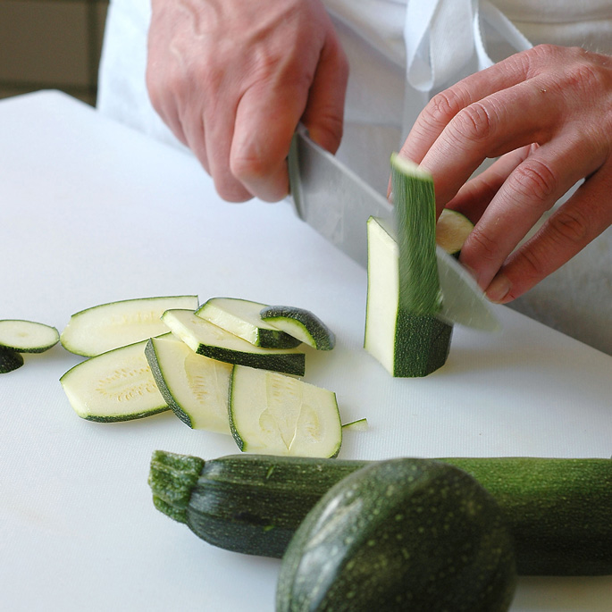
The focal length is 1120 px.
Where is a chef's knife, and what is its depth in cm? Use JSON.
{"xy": [349, 220], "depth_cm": 51.6}
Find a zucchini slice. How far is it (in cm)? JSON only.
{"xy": [406, 280], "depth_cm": 44.2}
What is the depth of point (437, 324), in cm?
46.2
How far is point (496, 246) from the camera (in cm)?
44.2
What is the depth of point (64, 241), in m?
0.567
